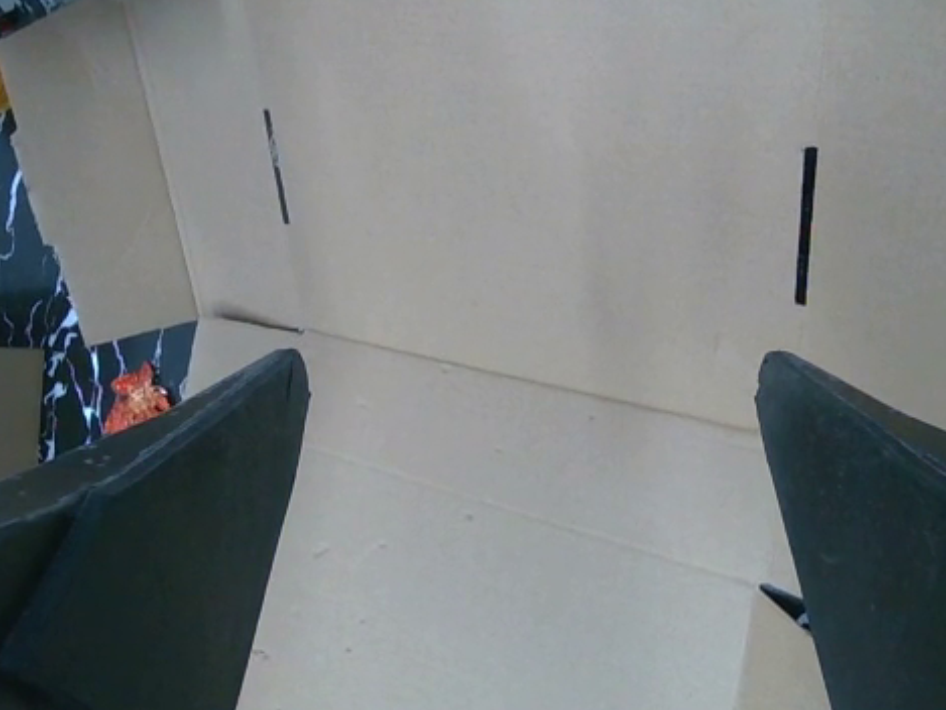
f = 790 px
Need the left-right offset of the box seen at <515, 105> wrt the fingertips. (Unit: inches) 0.3 inches left or so.
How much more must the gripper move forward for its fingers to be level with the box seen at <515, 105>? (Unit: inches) It's 6.6 inches.
